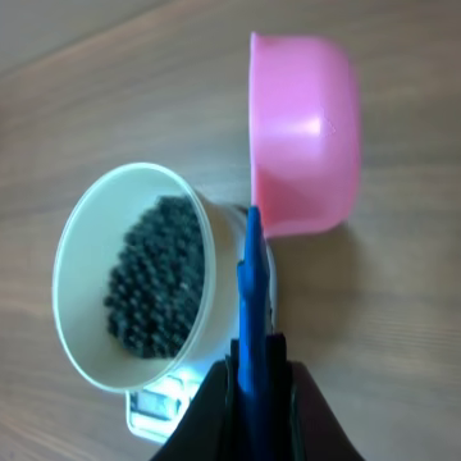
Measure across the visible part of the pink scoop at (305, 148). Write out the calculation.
Physical size ≈ 6.8 cm
Edge pixels: (305, 36), (305, 232)
Size in pixels = 232 - 36 = 196 px
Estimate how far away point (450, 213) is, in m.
0.289
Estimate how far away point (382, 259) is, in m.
0.309
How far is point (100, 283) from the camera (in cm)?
37.2
